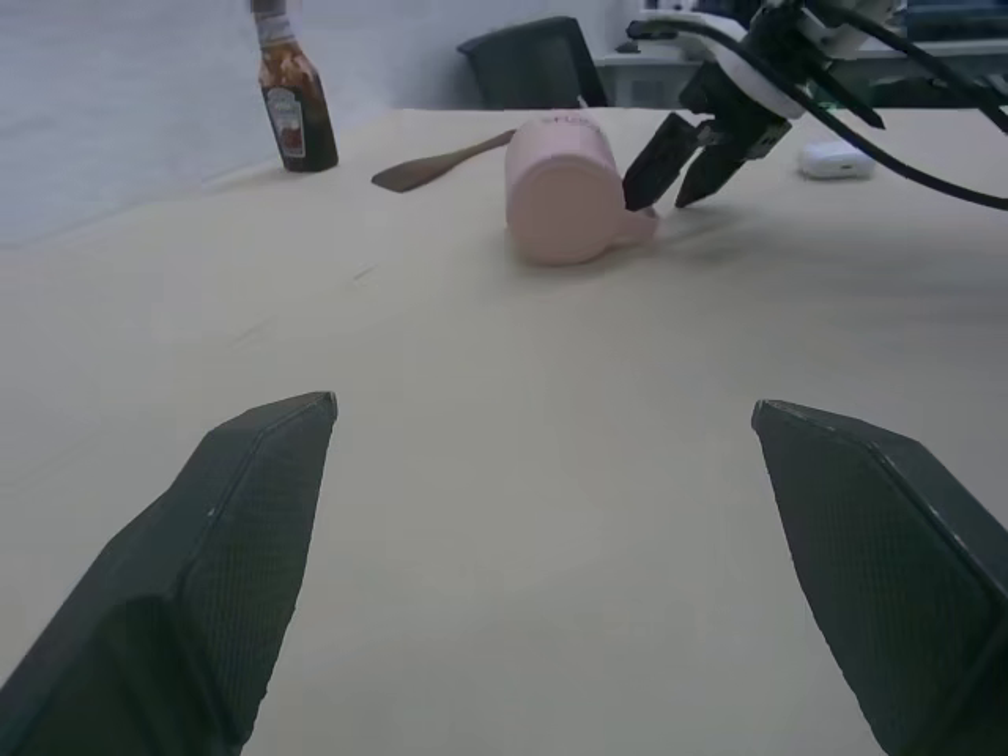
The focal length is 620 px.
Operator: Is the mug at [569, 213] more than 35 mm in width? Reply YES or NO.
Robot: YES
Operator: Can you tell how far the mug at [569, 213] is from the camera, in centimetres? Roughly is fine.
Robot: The depth is 40 cm.
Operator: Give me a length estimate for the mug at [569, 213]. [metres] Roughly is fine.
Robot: It's 0.10 m long.
